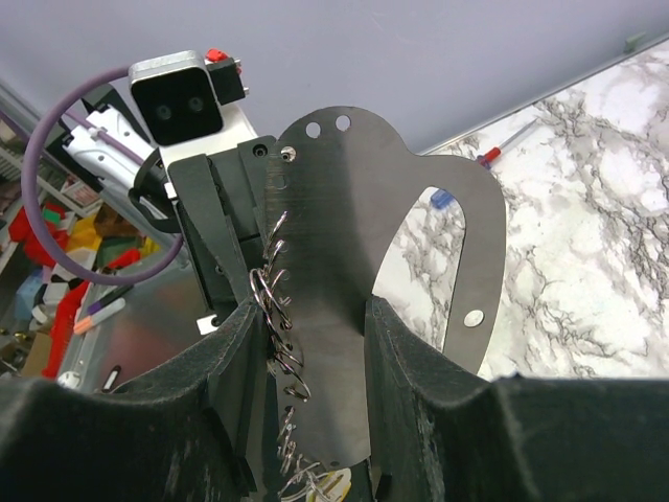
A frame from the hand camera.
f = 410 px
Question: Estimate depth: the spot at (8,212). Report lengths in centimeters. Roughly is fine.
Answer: 200 centimetres

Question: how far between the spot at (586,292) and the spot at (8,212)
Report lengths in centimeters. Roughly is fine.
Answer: 247 centimetres

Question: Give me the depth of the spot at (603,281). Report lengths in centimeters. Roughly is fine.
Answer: 42 centimetres

